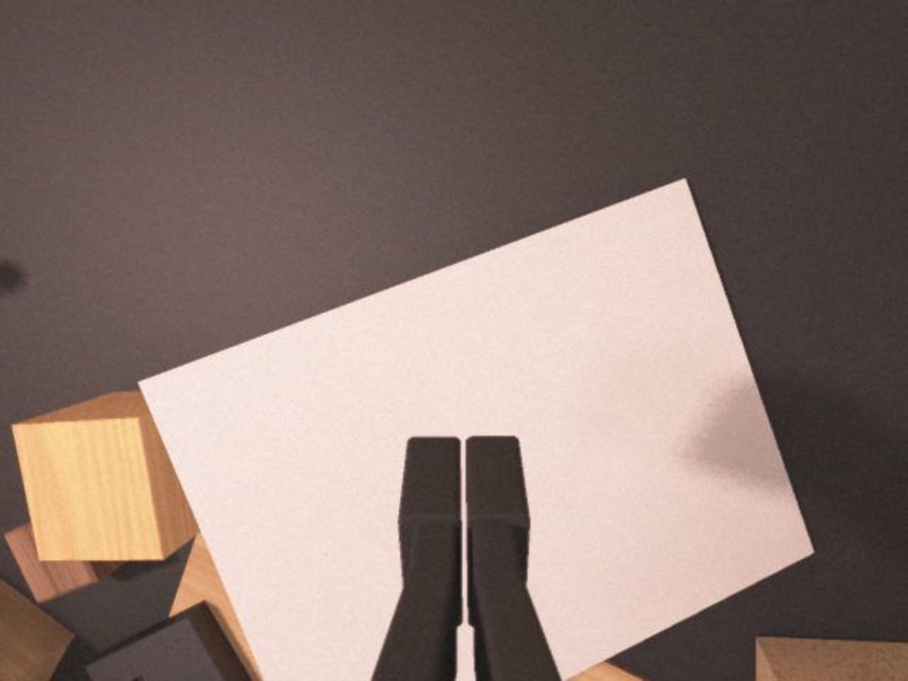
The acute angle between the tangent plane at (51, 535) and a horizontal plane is 0°.
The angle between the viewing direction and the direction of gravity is 14°.
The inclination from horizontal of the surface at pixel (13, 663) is 90°.
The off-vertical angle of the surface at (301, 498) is 67°.
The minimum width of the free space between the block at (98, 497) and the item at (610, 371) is 21 mm.
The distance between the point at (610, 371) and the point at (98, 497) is 164 mm.
